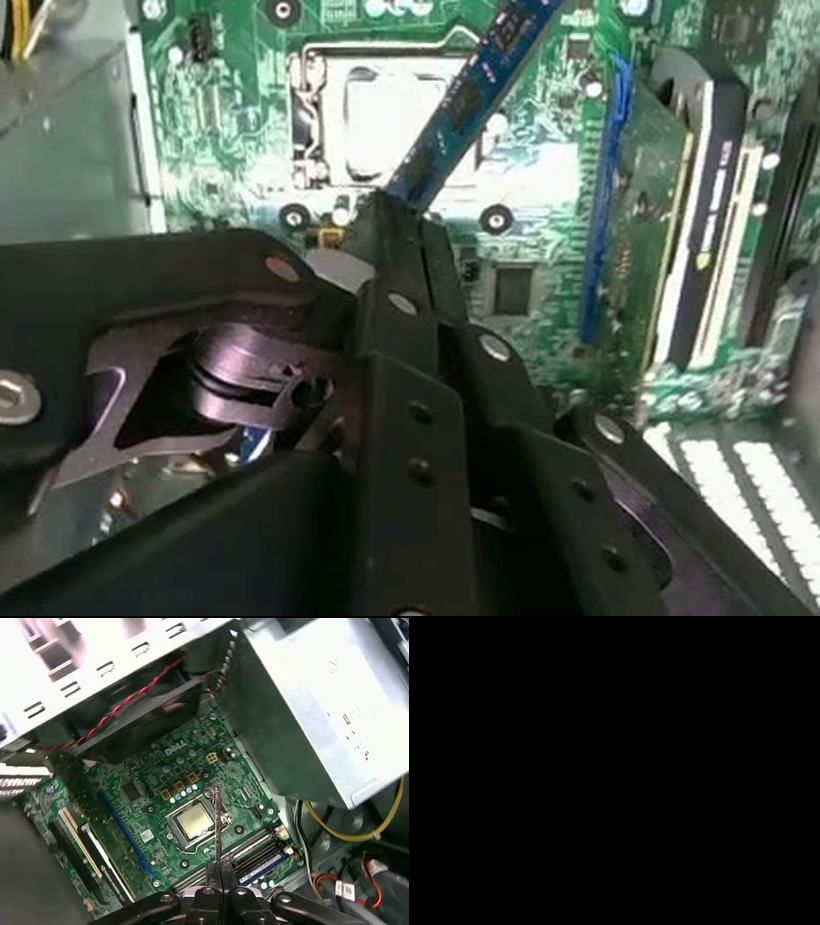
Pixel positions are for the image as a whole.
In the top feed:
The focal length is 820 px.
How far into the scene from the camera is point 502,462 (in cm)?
10.6

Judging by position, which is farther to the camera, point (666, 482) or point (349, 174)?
point (349, 174)

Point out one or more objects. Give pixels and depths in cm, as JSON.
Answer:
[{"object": "ram", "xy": [506, 40], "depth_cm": 17.9}]

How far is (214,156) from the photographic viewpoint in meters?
0.292

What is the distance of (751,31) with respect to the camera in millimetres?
272

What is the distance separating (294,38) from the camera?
0.272 meters

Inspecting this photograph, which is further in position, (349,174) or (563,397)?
(563,397)

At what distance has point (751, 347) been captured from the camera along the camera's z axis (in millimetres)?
327

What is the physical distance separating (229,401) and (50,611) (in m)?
0.054

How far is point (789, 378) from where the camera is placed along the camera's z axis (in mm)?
341

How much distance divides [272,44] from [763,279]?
19.5 cm

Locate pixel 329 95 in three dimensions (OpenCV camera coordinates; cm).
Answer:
(-2.8, -7.2, 27.7)

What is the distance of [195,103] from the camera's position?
282 mm

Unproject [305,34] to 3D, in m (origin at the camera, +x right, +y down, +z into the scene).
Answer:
(-0.035, -0.092, 0.271)

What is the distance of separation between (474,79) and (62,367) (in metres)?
0.126

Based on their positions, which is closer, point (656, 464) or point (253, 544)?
point (253, 544)

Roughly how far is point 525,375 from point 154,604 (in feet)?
0.257

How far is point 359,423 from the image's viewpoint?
0.091m
